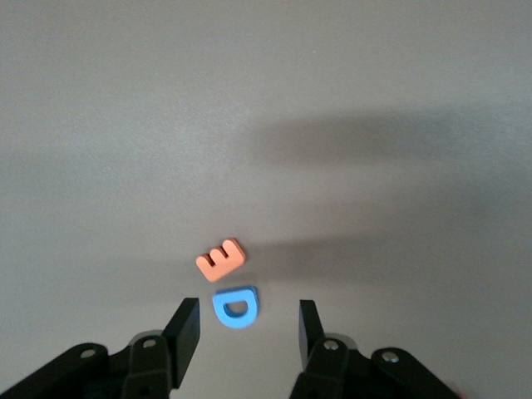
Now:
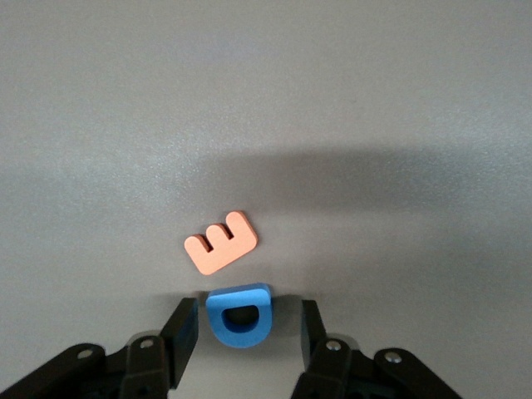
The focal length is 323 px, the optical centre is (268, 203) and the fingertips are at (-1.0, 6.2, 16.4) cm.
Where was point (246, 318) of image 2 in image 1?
[240, 309]
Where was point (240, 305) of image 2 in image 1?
[236, 300]
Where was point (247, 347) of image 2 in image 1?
[241, 327]
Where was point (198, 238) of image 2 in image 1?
[204, 258]
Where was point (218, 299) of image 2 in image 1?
[220, 296]
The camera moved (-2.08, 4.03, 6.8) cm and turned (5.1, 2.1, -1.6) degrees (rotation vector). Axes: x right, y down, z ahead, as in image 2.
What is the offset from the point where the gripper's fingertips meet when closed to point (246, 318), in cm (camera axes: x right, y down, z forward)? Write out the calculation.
In image 1: (240, 309)
Lens distortion: small
Without the rotation = (240, 309) rotated by (-5.1, -2.1, 1.6) degrees = (223, 341)
Shift in x = 223 - 246 = -23 px
Pixels from centre = 223 - 268 = -45 px
Depth = (focal length * move right - pixels from centre * move ahead) / shift = (323 * (-2.08) - (-45) * 6.8) / (-23) = (-671.84 - (-306)) / (-23) = -365.84 / (-23) = 15.9 cm
Right of the camera = (x - centre x) * depth / focal length = (246 - 268) * 15.9 / 323 = -1.1 cm
Down from the camera = (y - centre y) * depth / focal length = (318 - 203) * 15.9 / 323 = 5.7 cm
Offset = (right, down, depth) - fingertips = (-1.1, 5.7, 15.9) - (-1.0, 6.2, 16.4) = (-0.1, -0.5, -0.5) cm
Is that point where the fingertips would close? yes
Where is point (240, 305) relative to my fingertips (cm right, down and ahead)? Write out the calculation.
In image 1: (236, 300)
Lens distortion: small
Without the rotation = (236, 300) rotated by (-5.1, -2.1, 1.6) degrees = (220, 332)
Shift in y = 332 - 305 = 27 px
Pixels from centre = 332 - 203 = 129 px
Depth = (focal length * move down - pixels from centre * move ahead) / shift = (323 * 4.03 - 129 * 6.8) / 27 = (1301.69 - 877.2) / 27 = 424.49 / 27 = 15.7 cm
Right of the camera = (x - centre x) * depth / focal length = (240 - 268) * 15.7 / 323 = -1.4 cm
Down from the camera = (y - centre y) * depth / focal length = (305 - 203) * 15.7 / 323 = 5.0 cm
Offset = (right, down, depth) - fingertips = (-1.4, 5.0, 15.7) - (-1.0, 6.2, 16.4) = (-0.4, -1.2, -0.7) cm
Is that point where the fingertips would close? maybe
